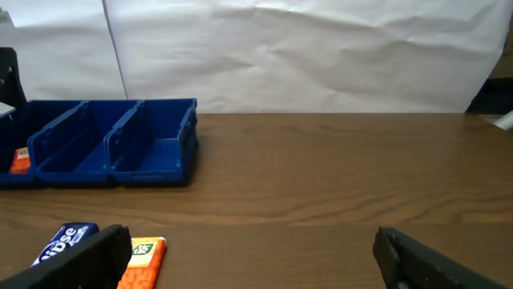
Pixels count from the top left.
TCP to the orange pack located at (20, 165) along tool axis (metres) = 0.235
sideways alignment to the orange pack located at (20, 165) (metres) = left by 0.340
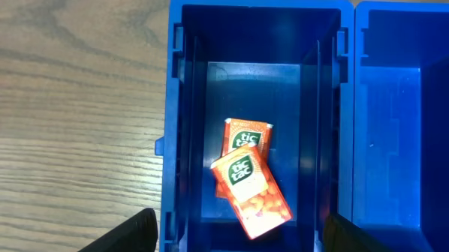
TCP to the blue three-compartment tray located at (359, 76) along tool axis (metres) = 0.061
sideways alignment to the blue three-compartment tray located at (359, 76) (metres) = right by 0.061
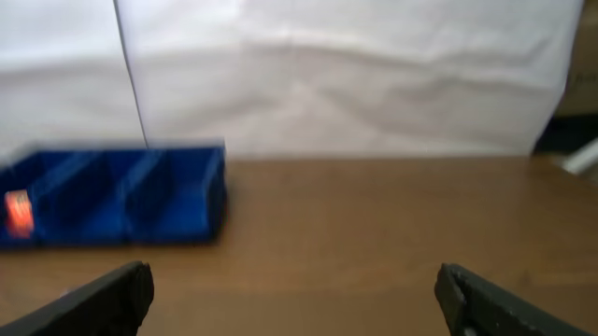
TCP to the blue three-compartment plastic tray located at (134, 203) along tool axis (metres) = 0.229
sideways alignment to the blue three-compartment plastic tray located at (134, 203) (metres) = left by 0.202
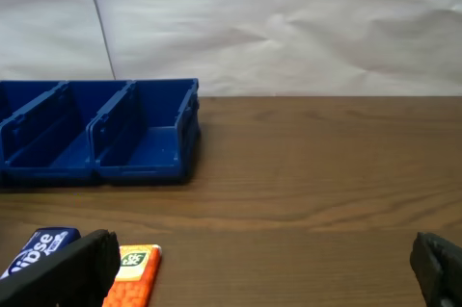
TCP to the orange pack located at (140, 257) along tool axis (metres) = 0.115
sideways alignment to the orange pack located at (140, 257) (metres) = left by 0.114
